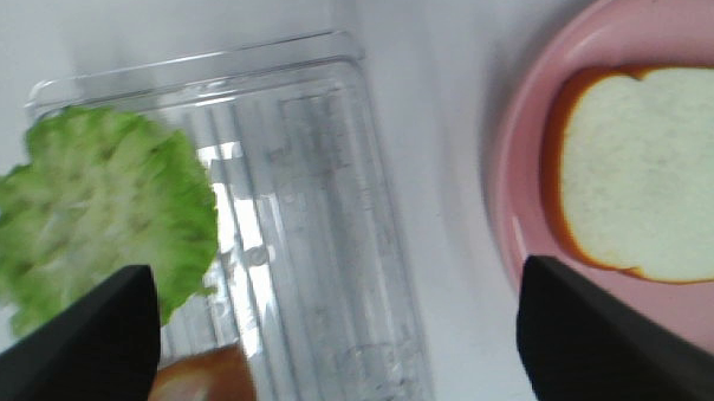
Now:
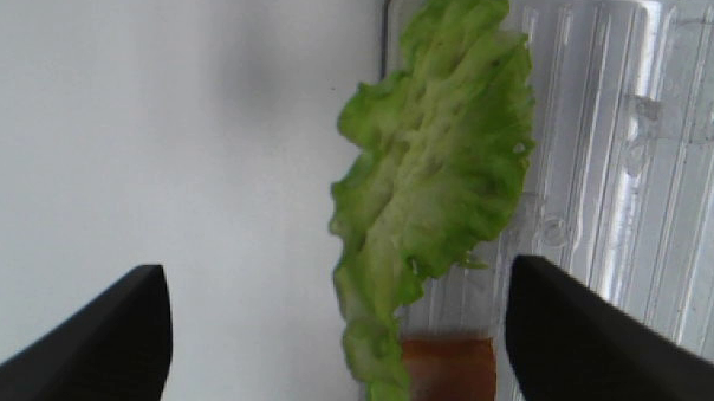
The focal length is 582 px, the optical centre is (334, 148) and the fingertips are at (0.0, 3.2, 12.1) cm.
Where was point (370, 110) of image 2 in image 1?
[15, 189]
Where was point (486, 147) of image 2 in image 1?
[182, 206]
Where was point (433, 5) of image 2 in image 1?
[45, 124]
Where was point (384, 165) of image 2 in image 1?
[51, 222]
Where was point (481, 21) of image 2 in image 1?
[117, 127]
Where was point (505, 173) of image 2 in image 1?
[203, 222]
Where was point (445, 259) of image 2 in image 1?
[179, 292]
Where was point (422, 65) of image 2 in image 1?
[65, 158]
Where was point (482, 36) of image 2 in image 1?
[128, 135]
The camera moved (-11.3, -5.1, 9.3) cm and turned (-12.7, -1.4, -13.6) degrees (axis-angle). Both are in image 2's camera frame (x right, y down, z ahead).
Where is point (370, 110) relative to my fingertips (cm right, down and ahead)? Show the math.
Match in image 1: (15, 189)
Lens distortion: small
Corrected for the turn = (15, 189) rotated by (12.7, 1.4, 13.6) degrees = (41, -15)
Parallax in x = 41 − 370 = -329 px
Pixels from centre = 41 − 334 = -293 px
Depth = (focal length × move right − pixels from centre × move ahead) ÷ parallax = (582 × (-11.3) − (-293) × 9.3) ÷ (-329) = (-6576.6 − (-2724.9)) ÷ (-329) = -3851.7 ÷ (-329) = 11.7 cm
Right of the camera = (x − centre x) × depth ÷ focal length = (370 − 334) × 11.7 ÷ 582 = 0.7 cm
Down from the camera = (y − centre y) × depth ÷ focal length = (110 − 148) × 11.7 ÷ 582 = -0.8 cm
From the fingertips = (right, down, depth) − fingertips = (0.7, -0.8, 11.7) − (0.0, 3.2, 12.1) = (0.7, -4.0, -0.4) cm
Between the fingers? no
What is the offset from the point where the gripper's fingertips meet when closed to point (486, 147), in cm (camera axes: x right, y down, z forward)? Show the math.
Match in image 1: (182, 206)
Lens distortion: small
Corrected for the turn = (182, 206) rotated by (12.7, 1.4, 13.6) degrees = (202, 42)
Parallax in x = 202 − 486 = -284 px
Pixels from centre = 202 − 334 = -132 px
Depth = (focal length × move right − pixels from centre × move ahead) ÷ parallax = (582 × (-11.3) − (-132) × 9.3) ÷ (-284) = (-6576.6 − (-1227.6)) ÷ (-284) = -5349 ÷ (-284) = 18.8 cm
Right of the camera = (x − centre x) × depth ÷ focal length = (486 − 334) × 18.8 ÷ 582 = 4.9 cm
Down from the camera = (y − centre y) × depth ÷ focal length = (147 − 148) × 18.8 ÷ 582 = 0.0 cm
From the fingertips = (right, down, depth) − fingertips = (4.9, 0.0, 18.8) − (0.0, 3.2, 12.1) = (4.9, -3.2, 6.7) cm
Between the fingers? no
